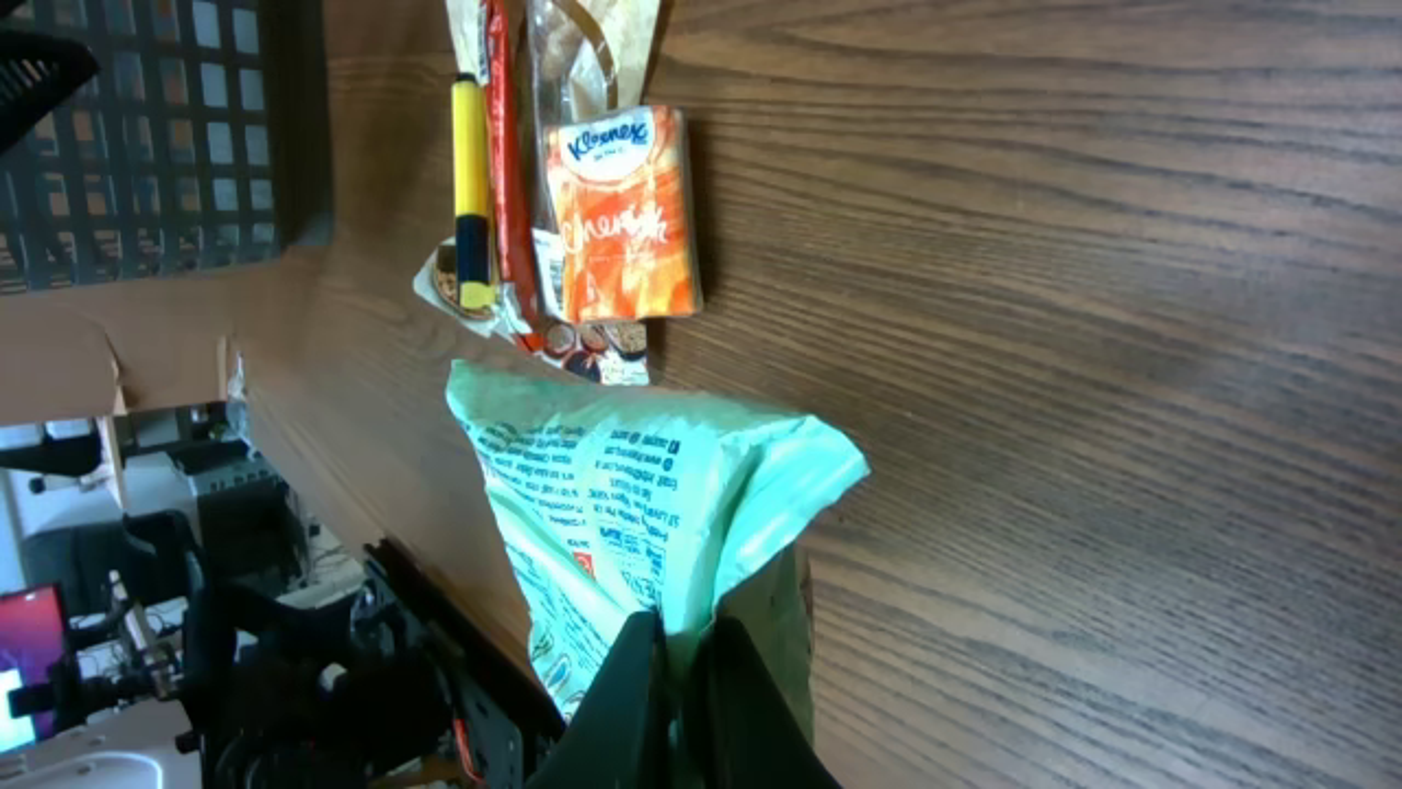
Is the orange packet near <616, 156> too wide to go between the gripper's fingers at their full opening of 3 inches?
No

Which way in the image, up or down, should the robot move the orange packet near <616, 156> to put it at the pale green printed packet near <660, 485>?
Down

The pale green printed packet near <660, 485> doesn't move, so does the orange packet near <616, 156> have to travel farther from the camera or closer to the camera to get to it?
Closer

